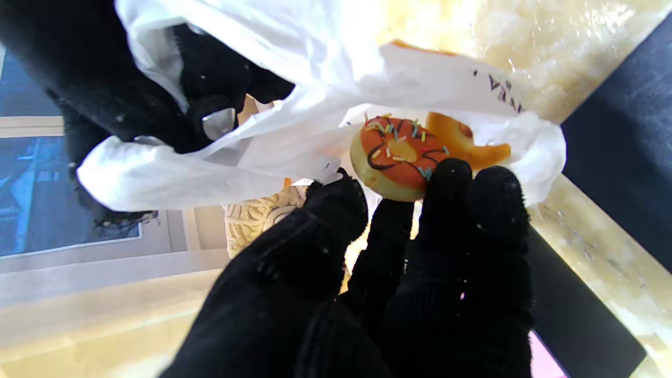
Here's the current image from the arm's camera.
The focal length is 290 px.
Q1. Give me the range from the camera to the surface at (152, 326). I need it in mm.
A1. 379 mm

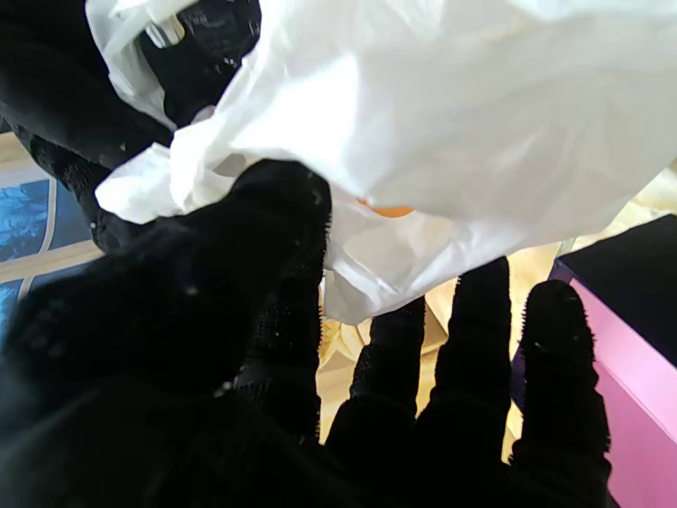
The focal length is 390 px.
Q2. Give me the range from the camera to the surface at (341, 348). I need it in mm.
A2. 554 mm

